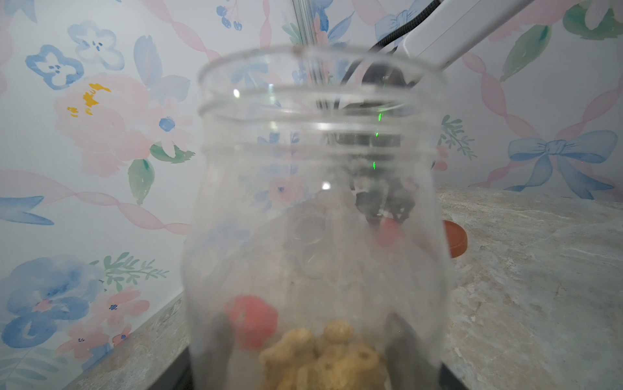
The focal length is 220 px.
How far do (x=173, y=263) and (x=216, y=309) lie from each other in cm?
30.4

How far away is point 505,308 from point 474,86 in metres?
0.423

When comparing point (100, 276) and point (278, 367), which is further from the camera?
point (100, 276)

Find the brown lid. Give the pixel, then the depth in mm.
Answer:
(456, 237), 395 mm

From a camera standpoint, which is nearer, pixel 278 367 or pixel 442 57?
pixel 278 367

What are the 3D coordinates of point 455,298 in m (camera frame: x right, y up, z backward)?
(0.225, -0.142, -0.331)

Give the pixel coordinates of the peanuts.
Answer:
(323, 355)

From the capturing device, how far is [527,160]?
1.571 ft

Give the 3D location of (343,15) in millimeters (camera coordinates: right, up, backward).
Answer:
(102, 479, -611)

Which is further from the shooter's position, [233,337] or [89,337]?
[89,337]

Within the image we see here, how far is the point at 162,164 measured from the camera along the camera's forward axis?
482mm

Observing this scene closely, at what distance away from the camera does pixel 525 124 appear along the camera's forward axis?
1.498 feet

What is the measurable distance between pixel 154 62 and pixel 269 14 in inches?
13.45

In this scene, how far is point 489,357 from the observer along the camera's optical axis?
0.867 ft

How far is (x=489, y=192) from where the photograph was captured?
1.627ft

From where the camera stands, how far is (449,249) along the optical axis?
1.323ft

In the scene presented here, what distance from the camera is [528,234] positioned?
14.98 inches

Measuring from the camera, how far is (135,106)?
43.8cm

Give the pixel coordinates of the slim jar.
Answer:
(319, 202)

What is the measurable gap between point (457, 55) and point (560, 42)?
0.308 m
